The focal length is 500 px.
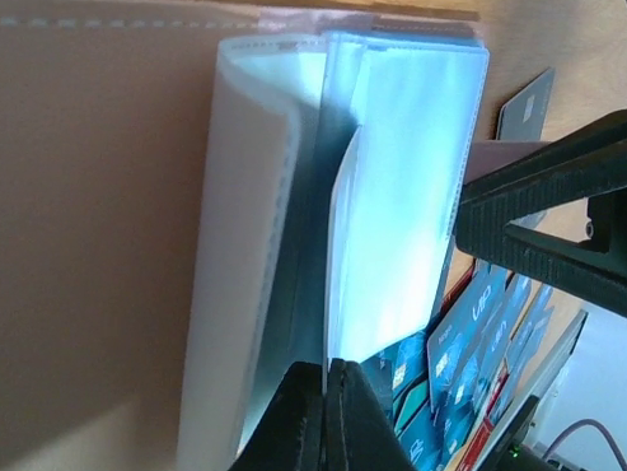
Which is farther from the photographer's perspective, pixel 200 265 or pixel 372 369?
pixel 372 369

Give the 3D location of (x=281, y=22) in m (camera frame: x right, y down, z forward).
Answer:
(-0.006, -0.041, 0.093)

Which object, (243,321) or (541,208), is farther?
(541,208)

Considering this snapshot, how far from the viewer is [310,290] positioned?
0.345ft

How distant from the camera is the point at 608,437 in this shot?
762 millimetres

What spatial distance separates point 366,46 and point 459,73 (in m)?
0.039

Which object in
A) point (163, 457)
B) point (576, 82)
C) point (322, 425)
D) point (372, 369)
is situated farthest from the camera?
point (576, 82)

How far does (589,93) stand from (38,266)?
0.304 meters

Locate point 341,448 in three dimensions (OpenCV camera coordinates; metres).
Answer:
(0.004, 0.028, 0.067)

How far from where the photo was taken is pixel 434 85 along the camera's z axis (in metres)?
0.124

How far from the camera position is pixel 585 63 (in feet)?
0.832

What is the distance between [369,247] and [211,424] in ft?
0.189

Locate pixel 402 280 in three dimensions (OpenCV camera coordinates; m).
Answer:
(0.027, 0.013, 0.150)

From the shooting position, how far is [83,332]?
8.7cm

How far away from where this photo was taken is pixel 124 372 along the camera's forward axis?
0.323ft

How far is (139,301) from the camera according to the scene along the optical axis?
94mm

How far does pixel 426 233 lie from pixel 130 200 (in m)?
0.092

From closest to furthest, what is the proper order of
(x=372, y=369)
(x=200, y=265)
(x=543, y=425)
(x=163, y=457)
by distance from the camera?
1. (x=200, y=265)
2. (x=163, y=457)
3. (x=372, y=369)
4. (x=543, y=425)

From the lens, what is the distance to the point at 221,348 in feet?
0.313

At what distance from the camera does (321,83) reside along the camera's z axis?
0.098 m

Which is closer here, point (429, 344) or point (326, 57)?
point (326, 57)

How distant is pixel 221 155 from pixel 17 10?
0.036 m
